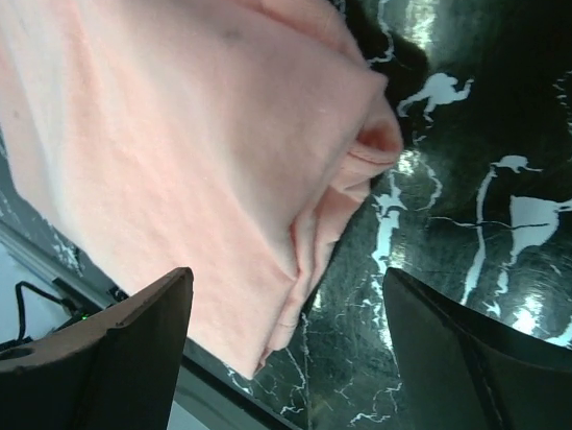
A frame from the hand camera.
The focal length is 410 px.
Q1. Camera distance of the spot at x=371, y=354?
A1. 21.1 centimeters.

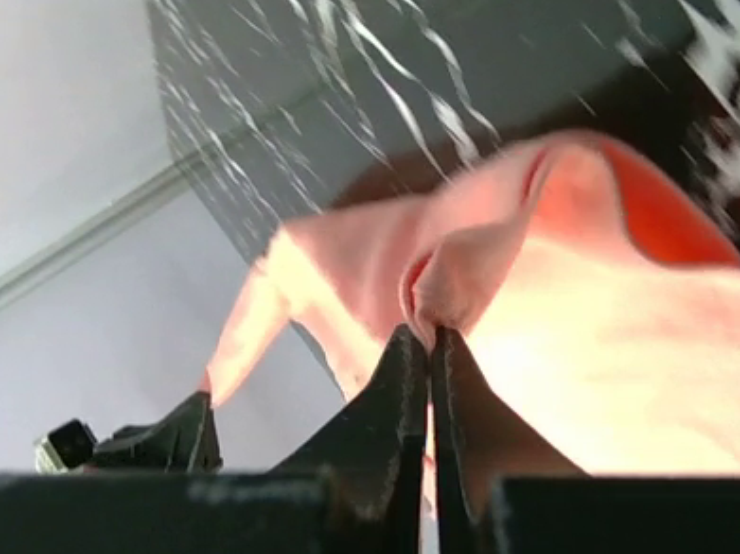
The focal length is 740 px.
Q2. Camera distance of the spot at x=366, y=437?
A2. 8.9 centimeters.

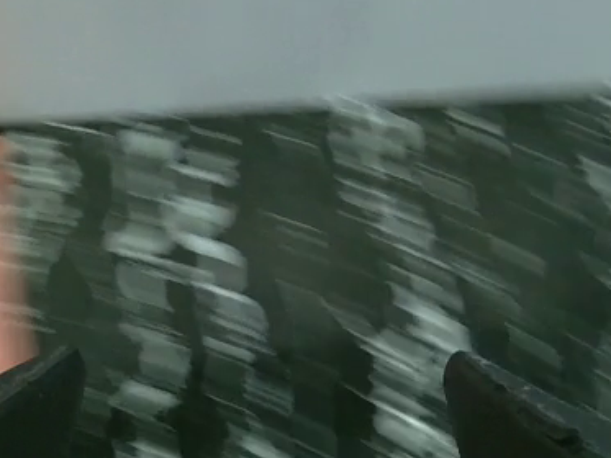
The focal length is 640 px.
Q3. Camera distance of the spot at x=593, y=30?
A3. 44.6 centimeters.

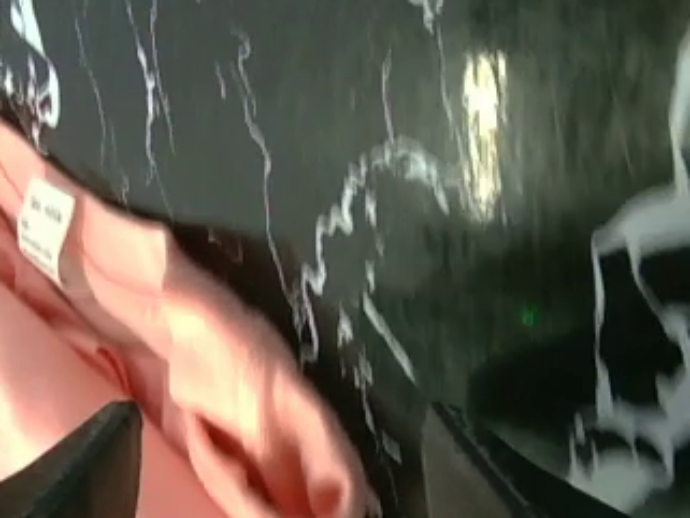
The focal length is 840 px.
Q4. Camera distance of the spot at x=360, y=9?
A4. 14.3 centimeters.

